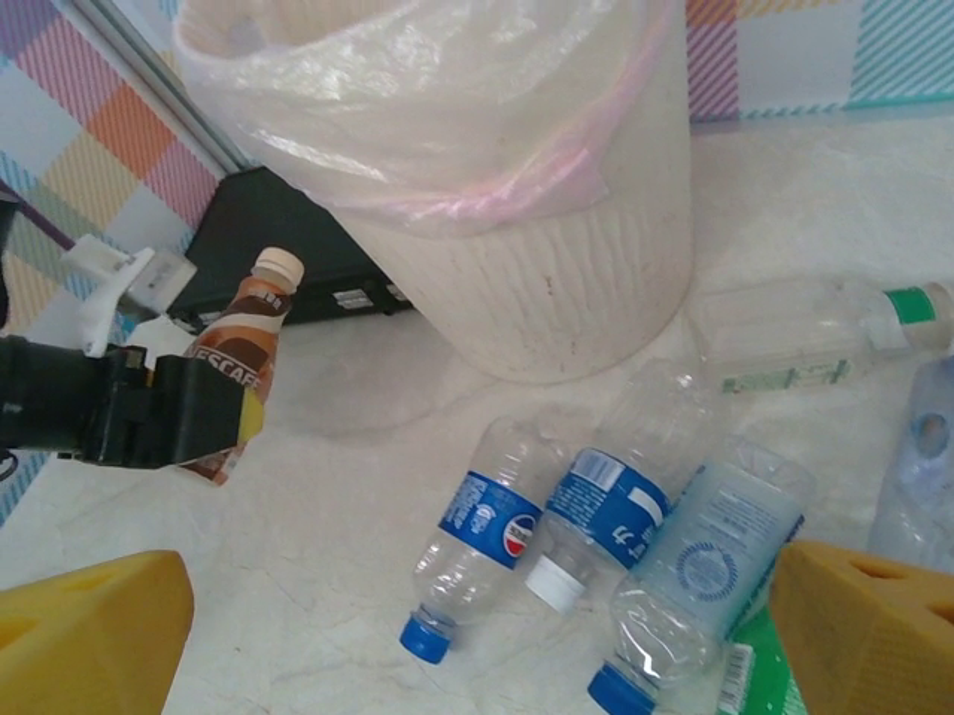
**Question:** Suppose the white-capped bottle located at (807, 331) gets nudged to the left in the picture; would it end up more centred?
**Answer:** Yes.

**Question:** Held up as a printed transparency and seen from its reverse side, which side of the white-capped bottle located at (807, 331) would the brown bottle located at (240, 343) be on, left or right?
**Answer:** Right.

